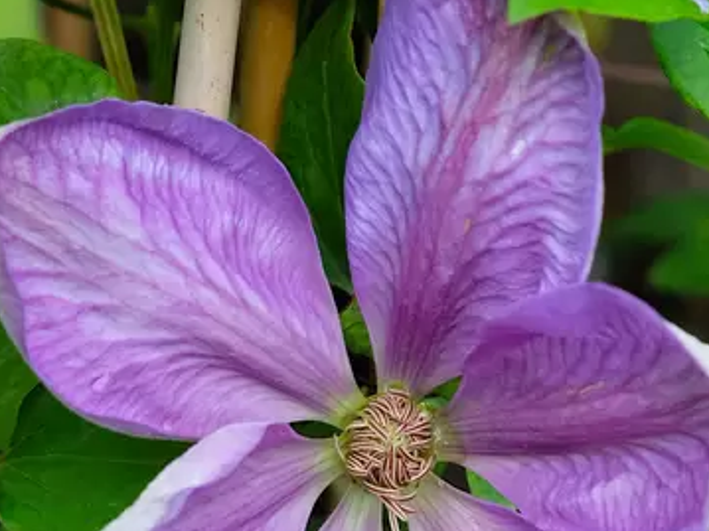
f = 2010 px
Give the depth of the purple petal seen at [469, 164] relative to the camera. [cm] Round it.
roughly 31 centimeters

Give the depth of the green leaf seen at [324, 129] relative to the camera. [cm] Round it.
roughly 34 centimeters

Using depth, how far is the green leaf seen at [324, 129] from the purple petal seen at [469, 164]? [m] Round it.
roughly 0.04 meters

